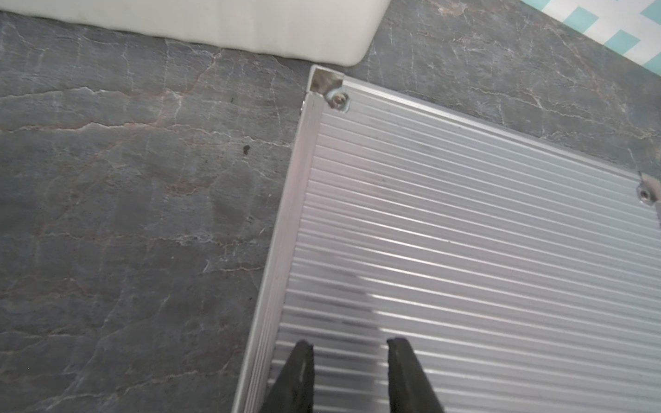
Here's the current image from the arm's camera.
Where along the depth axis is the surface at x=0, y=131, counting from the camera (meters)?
0.160 meters
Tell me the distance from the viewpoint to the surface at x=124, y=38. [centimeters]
18.8 centimeters
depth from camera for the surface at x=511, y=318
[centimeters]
12.3 centimeters
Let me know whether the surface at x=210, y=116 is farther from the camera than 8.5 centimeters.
yes
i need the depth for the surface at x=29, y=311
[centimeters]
14.3 centimeters
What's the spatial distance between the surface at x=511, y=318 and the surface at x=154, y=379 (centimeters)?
15.2 centimeters
